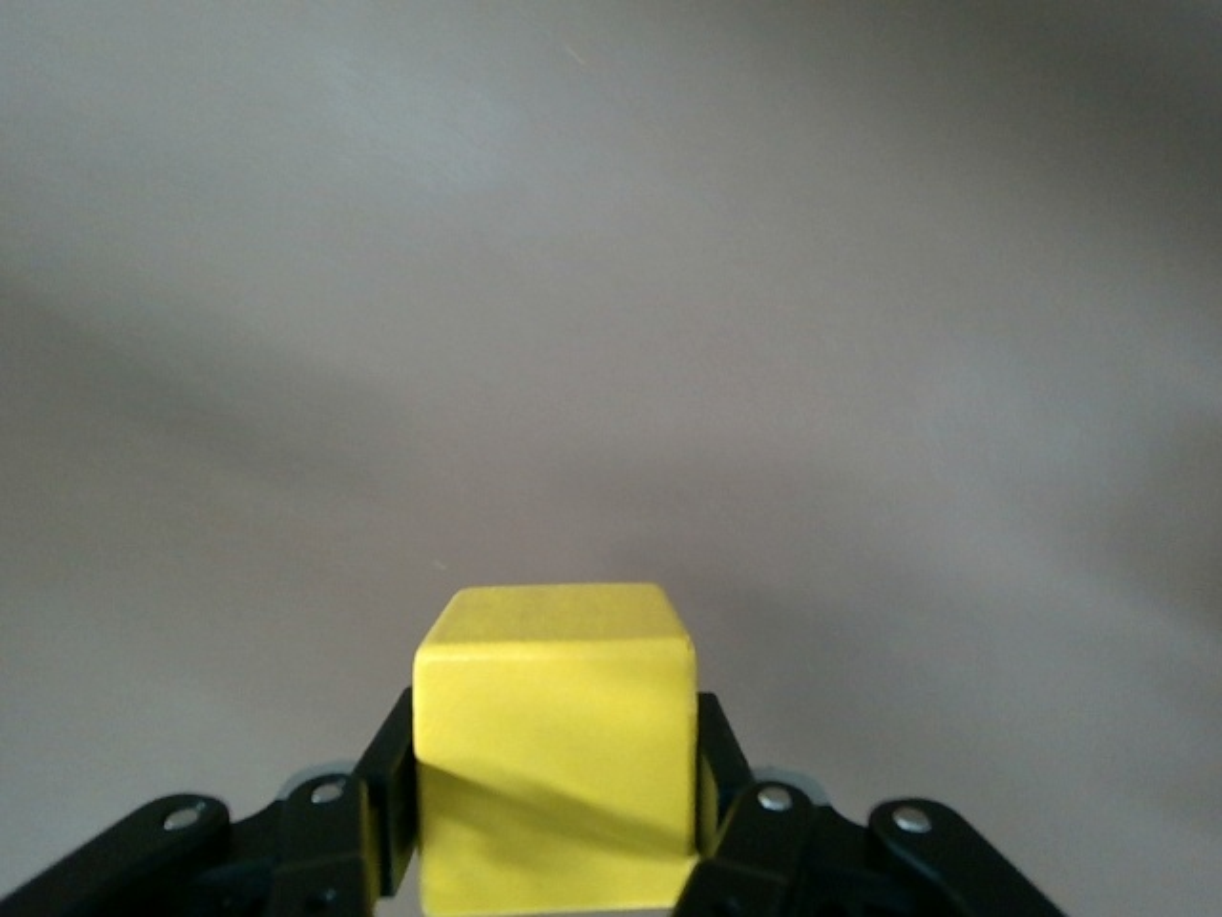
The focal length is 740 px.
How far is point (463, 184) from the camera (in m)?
0.348
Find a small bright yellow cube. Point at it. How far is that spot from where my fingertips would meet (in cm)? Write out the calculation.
Where the fingertips would meet: pixel (567, 730), depth ≈ 16.4 cm
Small bright yellow cube: pixel (554, 746), depth ≈ 13.6 cm
Ahead = object depth - fingertip depth = 13.6 - 16.4 = -2.8 cm
Right of the fingertips ≈ 0.0 cm
Down from the fingertips ≈ -0.7 cm
Total distance = √(ahead² + right² + down²) = √((-2.8)² + 0.0² + (-0.7)²) = 2.9 cm
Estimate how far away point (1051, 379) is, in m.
0.355
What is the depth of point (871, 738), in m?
0.394
